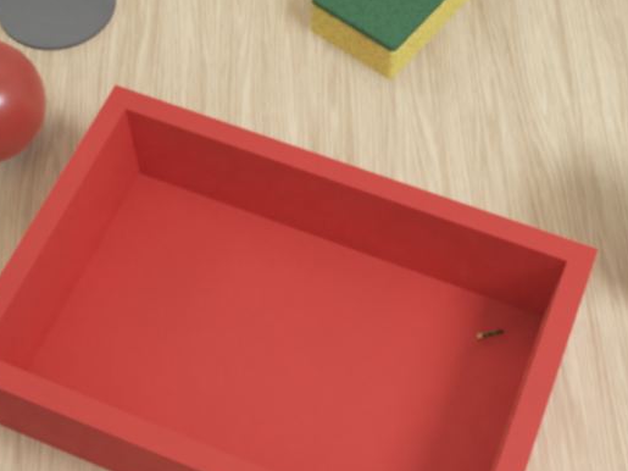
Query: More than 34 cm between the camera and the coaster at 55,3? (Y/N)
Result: Y
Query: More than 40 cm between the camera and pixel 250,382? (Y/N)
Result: Y
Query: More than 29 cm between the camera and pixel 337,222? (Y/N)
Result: Y
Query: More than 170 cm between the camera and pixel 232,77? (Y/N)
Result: N
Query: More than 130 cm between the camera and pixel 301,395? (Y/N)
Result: N
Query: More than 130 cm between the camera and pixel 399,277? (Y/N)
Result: N
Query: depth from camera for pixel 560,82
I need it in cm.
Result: 79.3 cm
